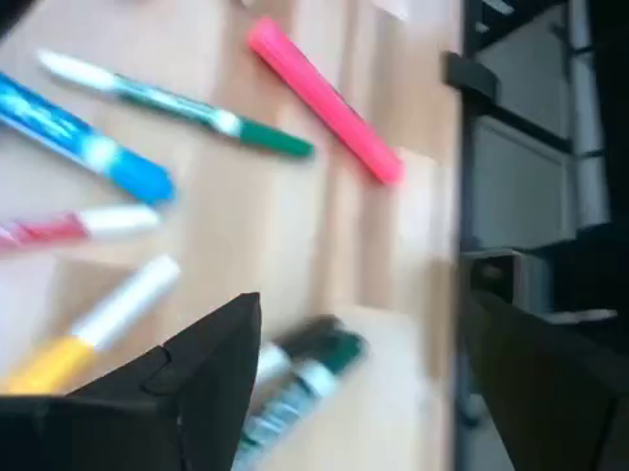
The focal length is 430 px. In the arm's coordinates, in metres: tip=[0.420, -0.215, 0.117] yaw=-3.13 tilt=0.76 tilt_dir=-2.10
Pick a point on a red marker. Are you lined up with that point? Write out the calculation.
Red marker: pixel (269, 41)
Where the gripper would land if lowered straight down: (239, 337)
Gap right in the image ≈ 0.000 m
Gap up in the image ≈ 0.161 m
Image right, in the arm's axes = (cos(yaw), sin(yaw)) = (cos(-3.13), sin(-3.13)) = (-1.000, -0.012)
Image up, in the arm's axes = (-sin(yaw), cos(yaw)) = (0.012, -1.000)
Move = gap right × image right + gap up × image up = 0.000 × (-1.000, -0.012) + 0.161 × (0.012, -1.000) = (0.002, -0.161) m
Goal = tip + move = (0.420, -0.215) + (0.002, -0.161) = (0.422, -0.376) m
Distance to move = √(0.002² + (-0.161)²) = 0.161 m
Lined up (within 0.02 m)? 0.161 ≥ 0.02, so no
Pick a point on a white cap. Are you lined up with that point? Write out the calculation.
White cap: pixel (123, 220)
Where the gripper would land if lowered straight down: (239, 337)
Gap right in the image ≈ -0.060 m
Gap up in the image ≈ 0.050 m
Image right, in the arm's axes = (cos(yaw), sin(yaw)) = (cos(-3.13), sin(-3.13)) = (-1.000, -0.012)
Image up, in the arm's axes = (-sin(yaw), cos(yaw)) = (0.012, -1.000)
Move = gap right × image right + gap up × image up = -0.060 × (-1.000, -0.012) + 0.050 × (0.012, -1.000) = (0.061, -0.049) m
Goal = tip + move = (0.420, -0.215) + (0.061, -0.049) = (0.481, -0.264) m
Distance to move = √(0.061² + (-0.049)²) = 0.078 m
Lined up (within 0.02 m)? 0.078 ≥ 0.02, so no
